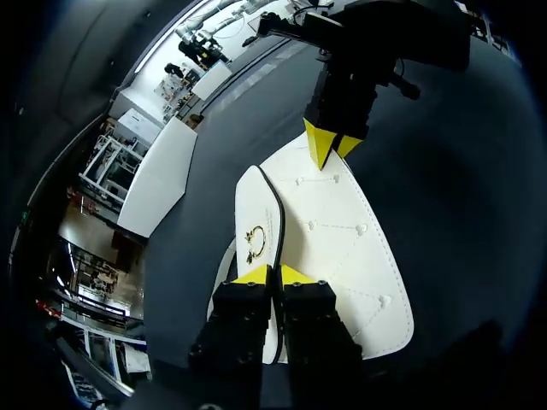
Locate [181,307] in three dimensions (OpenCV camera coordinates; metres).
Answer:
(-0.175, 0.199, 0.273)

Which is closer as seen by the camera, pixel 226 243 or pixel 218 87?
pixel 226 243

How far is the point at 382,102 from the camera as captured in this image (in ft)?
0.651

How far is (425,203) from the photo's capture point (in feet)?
0.411

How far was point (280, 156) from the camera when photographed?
0.191 metres

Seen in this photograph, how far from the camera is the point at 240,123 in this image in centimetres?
44.6

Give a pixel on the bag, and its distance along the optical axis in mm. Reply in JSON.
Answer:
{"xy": [342, 248], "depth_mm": 109}

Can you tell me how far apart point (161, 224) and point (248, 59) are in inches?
55.47

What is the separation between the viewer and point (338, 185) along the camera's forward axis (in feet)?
0.424

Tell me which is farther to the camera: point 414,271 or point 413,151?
point 413,151

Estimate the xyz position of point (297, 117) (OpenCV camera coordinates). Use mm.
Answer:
(43, -157, 302)

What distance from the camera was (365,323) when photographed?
0.251 ft

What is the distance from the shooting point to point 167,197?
46.2 cm

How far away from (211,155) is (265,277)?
44.6 cm

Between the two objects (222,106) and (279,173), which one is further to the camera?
(222,106)

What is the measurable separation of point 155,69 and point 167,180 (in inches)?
226.83

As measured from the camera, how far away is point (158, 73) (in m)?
3.438

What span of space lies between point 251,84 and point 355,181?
0.684 m

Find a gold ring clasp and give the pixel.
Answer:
(255, 243)
